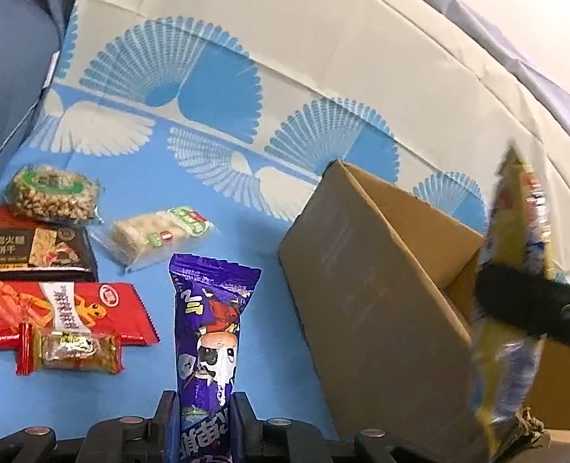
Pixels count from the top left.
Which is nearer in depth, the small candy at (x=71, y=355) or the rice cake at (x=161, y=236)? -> The small candy
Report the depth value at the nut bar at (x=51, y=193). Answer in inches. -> About 12.4 inches
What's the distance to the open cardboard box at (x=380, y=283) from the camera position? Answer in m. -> About 0.319 metres
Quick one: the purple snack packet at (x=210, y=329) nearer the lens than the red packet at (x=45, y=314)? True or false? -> True
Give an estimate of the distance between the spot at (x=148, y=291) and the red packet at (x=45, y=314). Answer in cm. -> About 9.9 centimetres
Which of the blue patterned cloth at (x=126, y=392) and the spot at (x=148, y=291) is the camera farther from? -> The spot at (x=148, y=291)
